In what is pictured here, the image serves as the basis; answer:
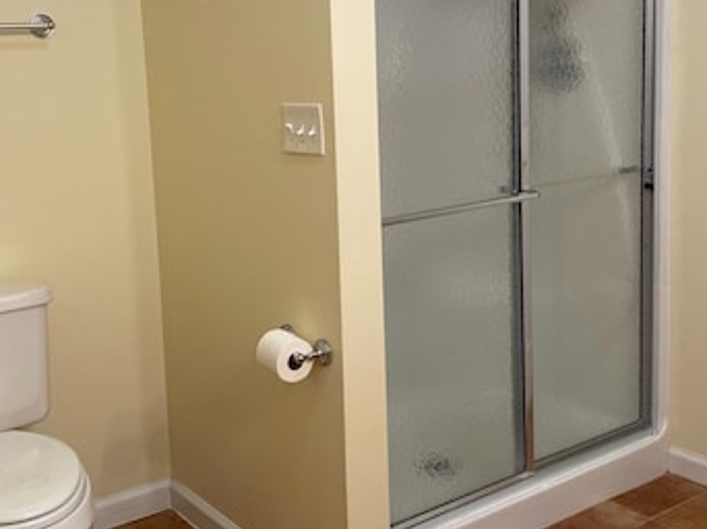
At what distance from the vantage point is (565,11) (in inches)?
104

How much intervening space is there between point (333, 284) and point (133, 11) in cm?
105

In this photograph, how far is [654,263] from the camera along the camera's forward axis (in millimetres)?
2929

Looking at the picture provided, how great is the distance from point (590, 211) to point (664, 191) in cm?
25

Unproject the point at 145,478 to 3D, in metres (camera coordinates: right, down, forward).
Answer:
(-0.61, 0.62, 2.91)

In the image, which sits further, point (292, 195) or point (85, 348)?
point (85, 348)

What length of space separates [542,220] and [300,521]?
3.41 feet

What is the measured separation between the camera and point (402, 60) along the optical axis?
232 centimetres

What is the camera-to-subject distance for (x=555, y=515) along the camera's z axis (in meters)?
2.77

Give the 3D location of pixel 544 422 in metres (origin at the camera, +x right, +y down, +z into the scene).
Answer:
(0.55, 0.45, 2.81)

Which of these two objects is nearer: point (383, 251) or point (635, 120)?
point (383, 251)

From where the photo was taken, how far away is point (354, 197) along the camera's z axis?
207cm

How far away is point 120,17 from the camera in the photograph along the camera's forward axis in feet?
8.57

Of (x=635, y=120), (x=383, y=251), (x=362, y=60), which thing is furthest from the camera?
(x=635, y=120)

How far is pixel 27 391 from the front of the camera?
243 centimetres

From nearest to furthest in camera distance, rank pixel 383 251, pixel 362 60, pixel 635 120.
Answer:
pixel 362 60, pixel 383 251, pixel 635 120

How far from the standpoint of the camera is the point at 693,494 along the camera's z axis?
2.90 metres

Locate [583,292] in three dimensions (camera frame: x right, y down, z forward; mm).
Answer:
(682, 81, 2881)

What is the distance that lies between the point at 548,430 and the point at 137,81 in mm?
1524

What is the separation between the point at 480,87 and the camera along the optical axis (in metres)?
2.47

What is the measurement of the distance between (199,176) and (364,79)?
0.66 metres

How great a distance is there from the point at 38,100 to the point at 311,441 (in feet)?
3.68
